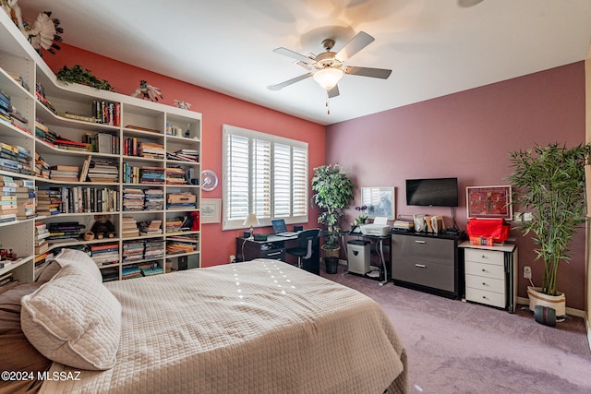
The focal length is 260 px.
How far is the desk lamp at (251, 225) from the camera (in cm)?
368.2
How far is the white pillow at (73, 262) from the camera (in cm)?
150.7
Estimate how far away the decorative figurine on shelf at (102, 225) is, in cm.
258.8
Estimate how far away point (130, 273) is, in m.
2.668
